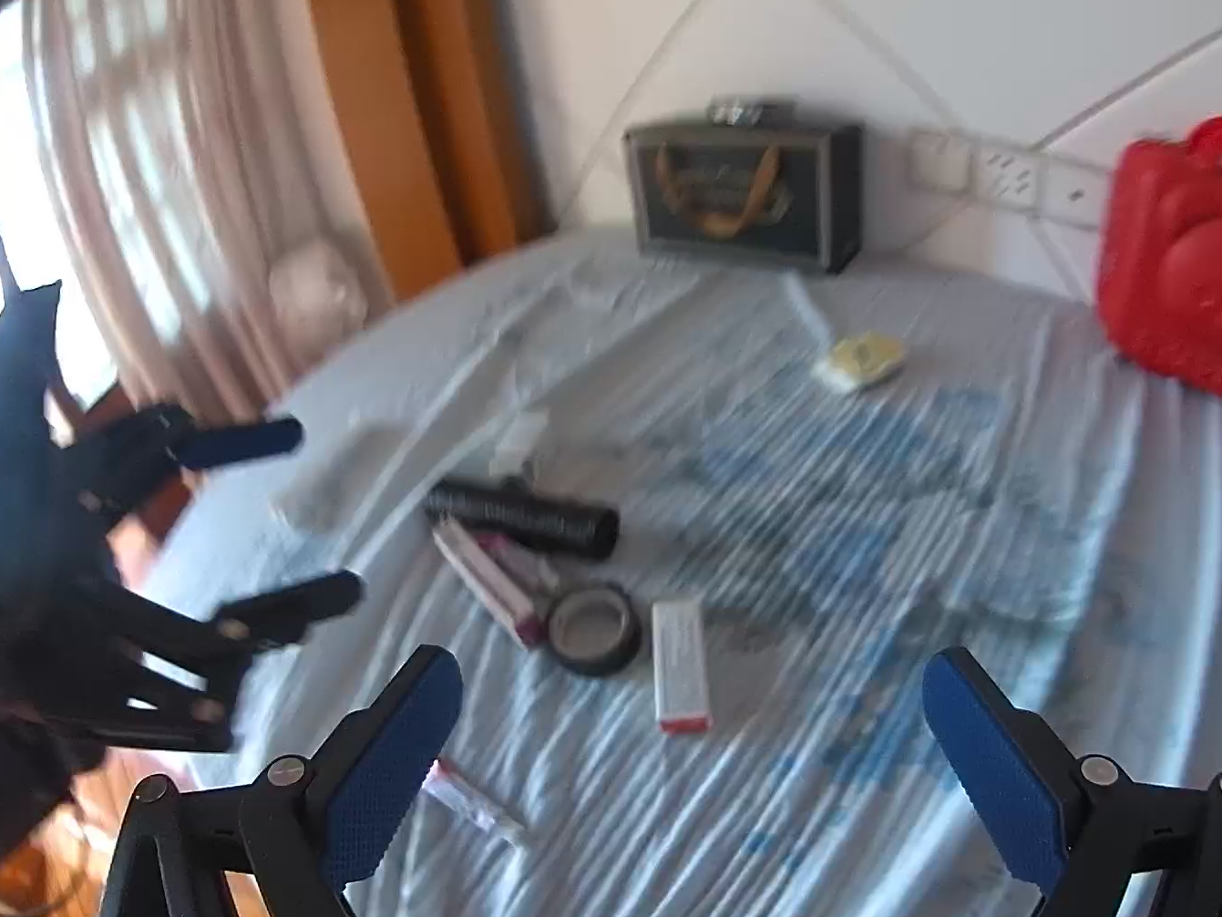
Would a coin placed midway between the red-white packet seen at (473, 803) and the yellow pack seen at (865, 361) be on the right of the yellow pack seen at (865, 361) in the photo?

no

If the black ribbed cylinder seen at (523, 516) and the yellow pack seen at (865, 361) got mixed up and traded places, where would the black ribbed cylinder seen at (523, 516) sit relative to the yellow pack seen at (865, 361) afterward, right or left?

right

